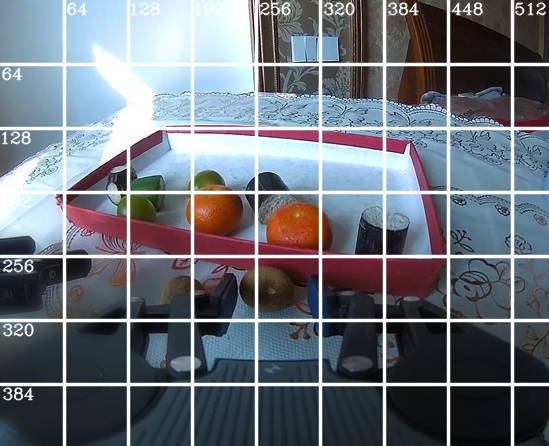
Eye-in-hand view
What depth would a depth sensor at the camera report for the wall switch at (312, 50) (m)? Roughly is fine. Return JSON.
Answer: {"answer_m": 0.82}
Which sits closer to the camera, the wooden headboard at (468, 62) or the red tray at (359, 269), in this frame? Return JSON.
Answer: {"answer": "red tray"}
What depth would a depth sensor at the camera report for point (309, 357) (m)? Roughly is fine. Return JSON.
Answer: {"answer_m": 0.14}
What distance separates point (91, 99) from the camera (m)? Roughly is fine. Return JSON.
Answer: {"answer_m": 0.74}
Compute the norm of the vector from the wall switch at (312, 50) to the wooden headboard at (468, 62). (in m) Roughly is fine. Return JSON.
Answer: {"answer_m": 0.81}
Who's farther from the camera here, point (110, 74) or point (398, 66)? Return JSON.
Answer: {"answer": "point (398, 66)"}
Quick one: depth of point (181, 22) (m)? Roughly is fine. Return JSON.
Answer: {"answer_m": 0.70}
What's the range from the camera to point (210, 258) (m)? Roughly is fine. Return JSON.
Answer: {"answer_m": 0.20}
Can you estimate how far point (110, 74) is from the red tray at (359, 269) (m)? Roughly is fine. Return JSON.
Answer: {"answer_m": 0.93}
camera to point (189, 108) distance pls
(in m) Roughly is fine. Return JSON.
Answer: {"answer_m": 0.58}
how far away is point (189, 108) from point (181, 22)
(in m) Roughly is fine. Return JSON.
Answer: {"answer_m": 0.39}
